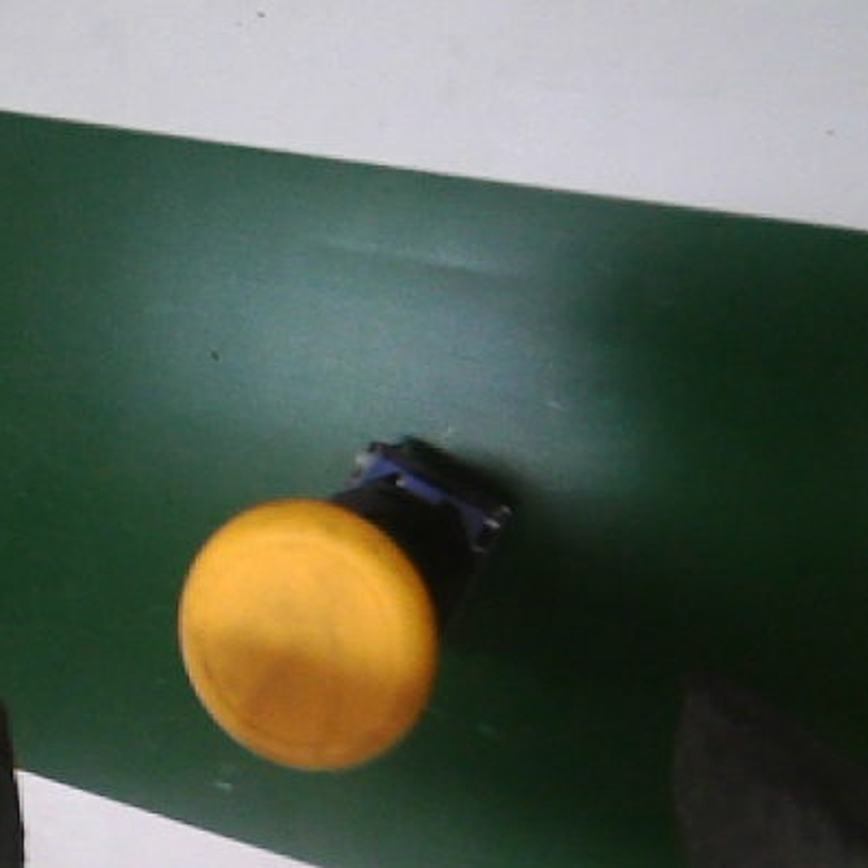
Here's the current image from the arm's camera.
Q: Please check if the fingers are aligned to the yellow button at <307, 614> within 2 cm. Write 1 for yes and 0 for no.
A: 1
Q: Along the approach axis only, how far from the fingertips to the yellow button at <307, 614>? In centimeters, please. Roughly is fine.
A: 3 cm
